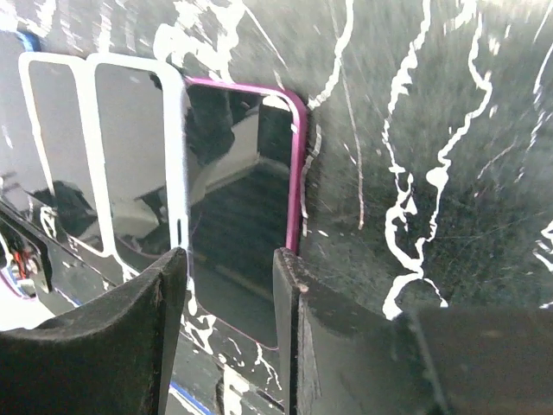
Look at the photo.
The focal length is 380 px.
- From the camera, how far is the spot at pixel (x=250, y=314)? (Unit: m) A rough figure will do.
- 0.22 metres
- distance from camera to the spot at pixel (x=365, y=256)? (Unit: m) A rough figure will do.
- 0.17 metres
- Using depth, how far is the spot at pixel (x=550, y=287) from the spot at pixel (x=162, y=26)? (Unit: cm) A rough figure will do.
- 21 centimetres
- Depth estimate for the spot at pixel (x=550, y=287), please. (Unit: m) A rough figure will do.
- 0.13 metres
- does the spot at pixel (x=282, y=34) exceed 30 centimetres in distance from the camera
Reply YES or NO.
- NO
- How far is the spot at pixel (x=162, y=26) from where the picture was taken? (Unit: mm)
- 193 millimetres
